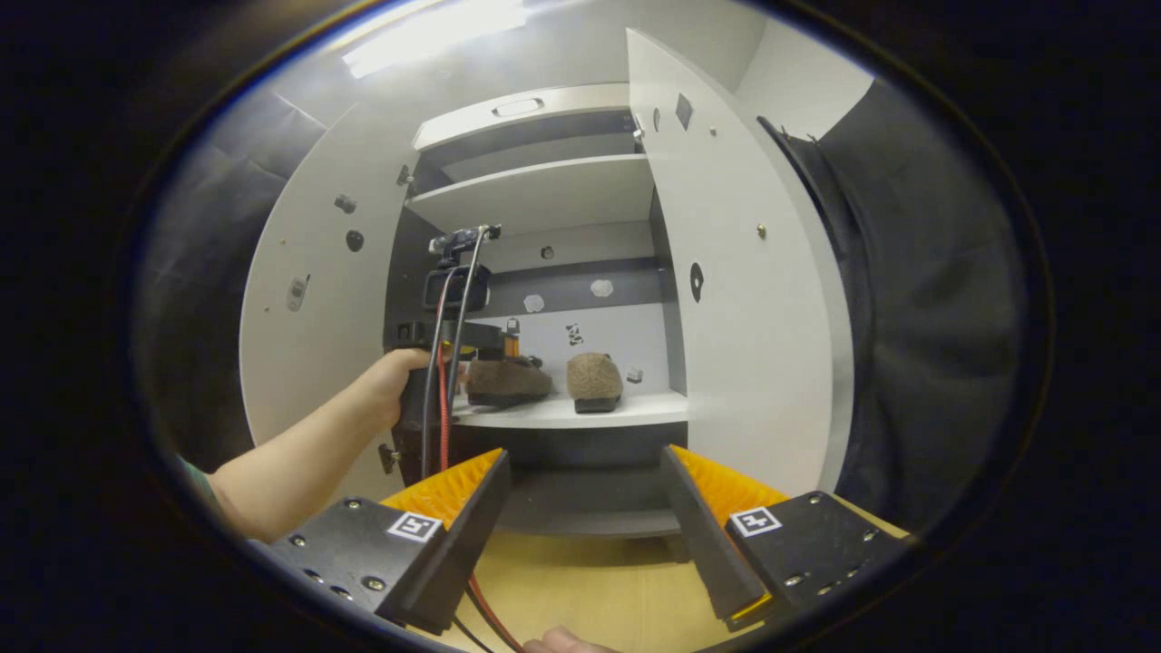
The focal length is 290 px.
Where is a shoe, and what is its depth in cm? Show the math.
Pixel: (594, 375)
Endpoints: (567, 384), (620, 381)
Span in the image = √((620 - 567)² + (384 - 381)²) = 53 px
Real span ≈ 7.1 cm
Distance from the camera = focal length · real span / span in the image = 290 · 7.1 / 53 = 38.8 cm
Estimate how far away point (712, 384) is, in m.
0.24
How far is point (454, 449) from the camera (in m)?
0.58
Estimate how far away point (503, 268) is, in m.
0.69
